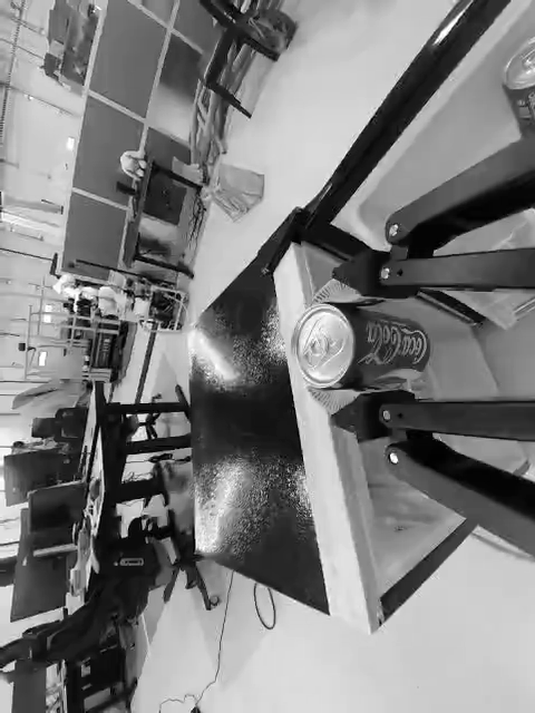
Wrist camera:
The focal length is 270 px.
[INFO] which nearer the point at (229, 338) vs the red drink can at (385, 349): the red drink can at (385, 349)
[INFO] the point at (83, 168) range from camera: 257 centimetres
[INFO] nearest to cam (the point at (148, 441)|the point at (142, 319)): the point at (148, 441)
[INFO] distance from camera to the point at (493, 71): 25 centimetres
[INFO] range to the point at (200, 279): 282 centimetres
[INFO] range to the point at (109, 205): 280 centimetres
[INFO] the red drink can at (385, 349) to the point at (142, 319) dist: 316 centimetres
